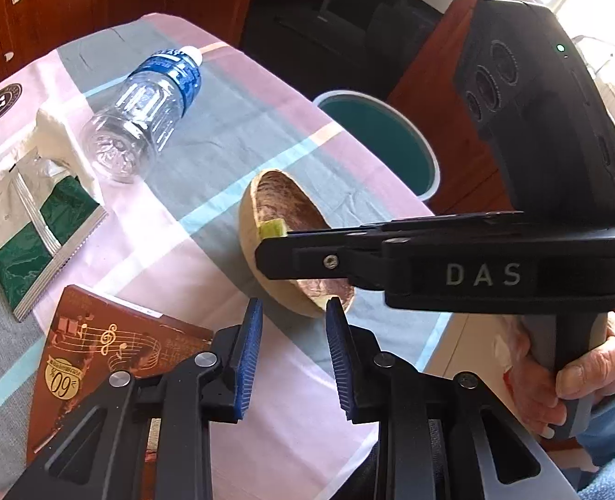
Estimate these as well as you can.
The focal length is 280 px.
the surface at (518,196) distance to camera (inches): 3.8
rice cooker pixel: not in frame
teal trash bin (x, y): (383,145)
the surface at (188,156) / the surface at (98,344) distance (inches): 6.4
